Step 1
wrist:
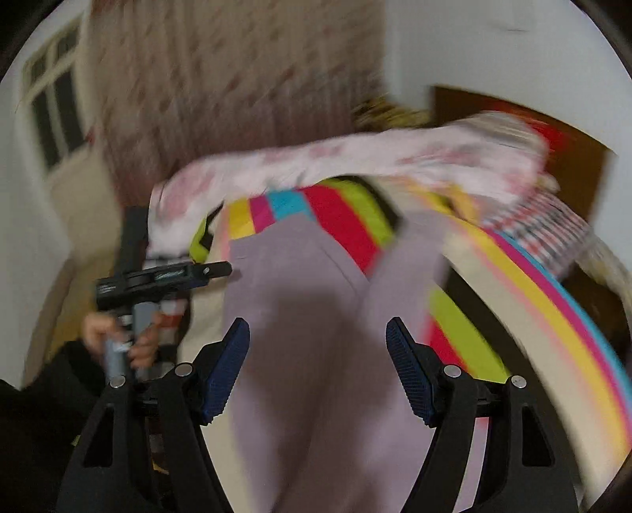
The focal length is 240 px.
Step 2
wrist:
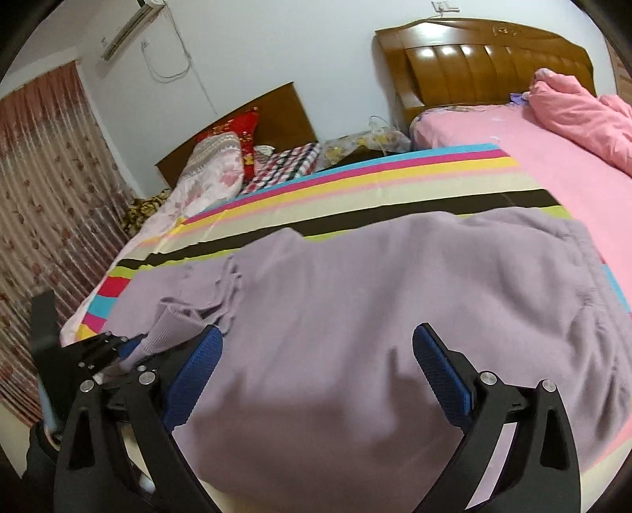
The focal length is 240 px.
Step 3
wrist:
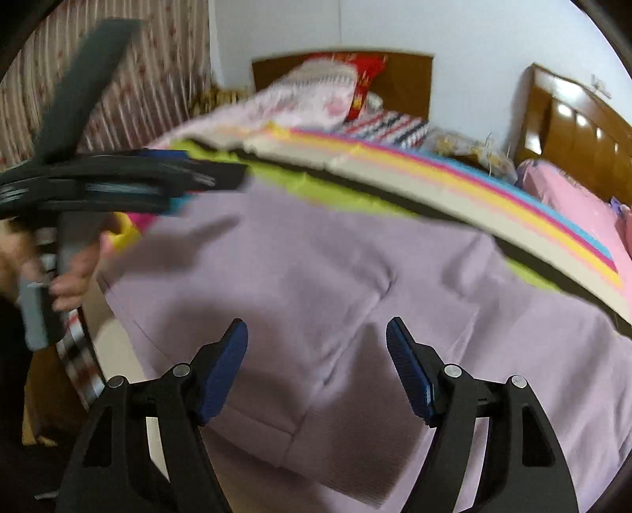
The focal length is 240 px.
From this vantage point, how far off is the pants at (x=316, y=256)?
roughly 7.1 inches
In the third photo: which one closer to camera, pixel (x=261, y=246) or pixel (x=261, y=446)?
pixel (x=261, y=446)
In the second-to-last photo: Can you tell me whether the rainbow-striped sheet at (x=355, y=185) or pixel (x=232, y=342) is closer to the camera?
pixel (x=232, y=342)
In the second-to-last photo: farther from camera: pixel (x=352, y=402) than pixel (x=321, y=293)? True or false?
false
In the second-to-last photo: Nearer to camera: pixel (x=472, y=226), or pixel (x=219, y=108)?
pixel (x=472, y=226)
